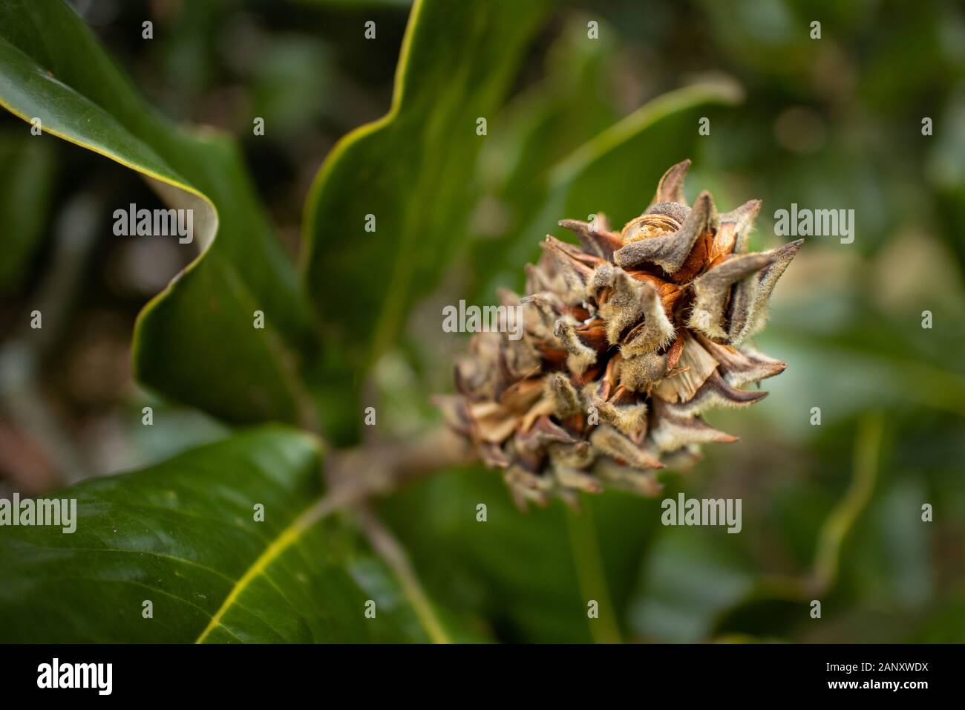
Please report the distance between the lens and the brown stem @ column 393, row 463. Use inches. 10.8 in
